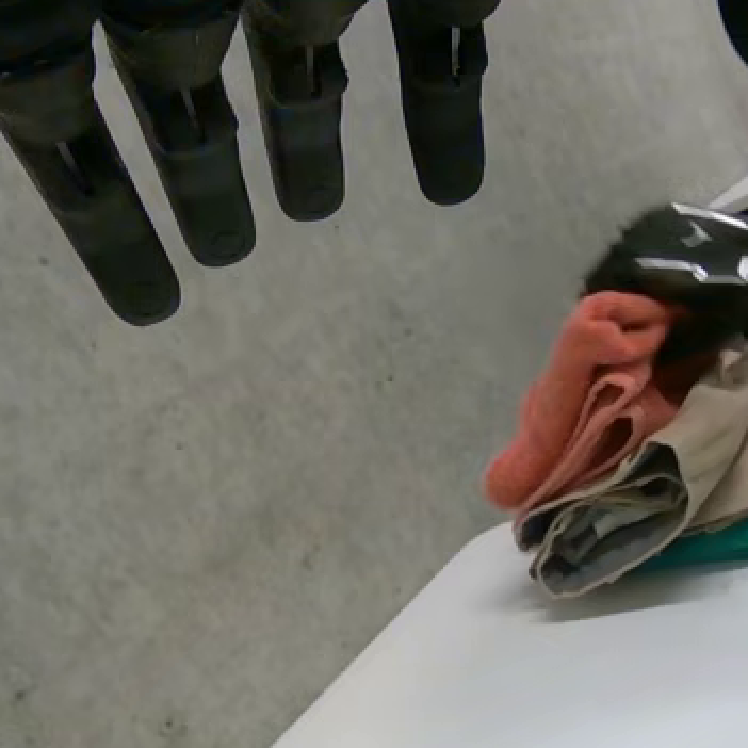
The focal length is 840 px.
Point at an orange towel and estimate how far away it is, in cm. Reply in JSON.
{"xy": [599, 399], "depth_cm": 58.3}
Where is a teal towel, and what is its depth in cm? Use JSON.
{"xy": [746, 542], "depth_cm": 58.5}
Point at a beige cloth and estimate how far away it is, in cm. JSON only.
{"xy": [704, 474], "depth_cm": 53.9}
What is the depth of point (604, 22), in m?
1.611
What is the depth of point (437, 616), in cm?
80.7
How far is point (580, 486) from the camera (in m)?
0.605
